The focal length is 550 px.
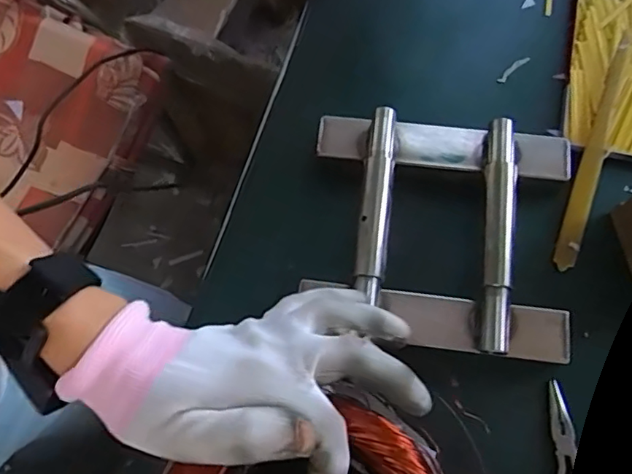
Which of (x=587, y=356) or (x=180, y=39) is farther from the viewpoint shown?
(x=180, y=39)

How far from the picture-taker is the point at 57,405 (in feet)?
1.007

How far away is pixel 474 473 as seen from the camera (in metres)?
0.388

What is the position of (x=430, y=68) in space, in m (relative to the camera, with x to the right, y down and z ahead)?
(0.107, -0.159, 0.521)

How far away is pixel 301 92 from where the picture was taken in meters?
0.542

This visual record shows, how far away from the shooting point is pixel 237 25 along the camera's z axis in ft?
3.957

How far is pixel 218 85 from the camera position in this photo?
0.893m

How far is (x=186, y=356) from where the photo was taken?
258 mm

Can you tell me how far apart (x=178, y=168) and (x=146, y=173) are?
9.4cm

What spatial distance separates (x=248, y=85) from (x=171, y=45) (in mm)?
140

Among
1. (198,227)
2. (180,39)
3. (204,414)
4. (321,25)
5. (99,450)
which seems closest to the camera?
(204,414)

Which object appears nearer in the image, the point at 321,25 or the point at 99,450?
the point at 321,25

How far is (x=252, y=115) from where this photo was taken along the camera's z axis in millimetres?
935

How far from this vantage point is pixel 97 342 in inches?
10.20

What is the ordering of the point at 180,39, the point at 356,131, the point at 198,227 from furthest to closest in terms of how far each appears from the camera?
the point at 198,227
the point at 180,39
the point at 356,131

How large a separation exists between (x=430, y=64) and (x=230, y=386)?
0.389 m

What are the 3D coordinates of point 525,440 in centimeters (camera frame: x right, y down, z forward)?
(14.9, 14.4, 39.2)

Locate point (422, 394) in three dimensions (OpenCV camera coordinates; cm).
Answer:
(5.1, 7.6, 26.7)

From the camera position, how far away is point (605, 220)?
0.449m

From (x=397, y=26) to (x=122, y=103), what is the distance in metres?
0.387

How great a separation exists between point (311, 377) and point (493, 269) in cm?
19.2

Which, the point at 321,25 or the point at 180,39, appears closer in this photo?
the point at 321,25

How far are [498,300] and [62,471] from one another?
59.2 centimetres
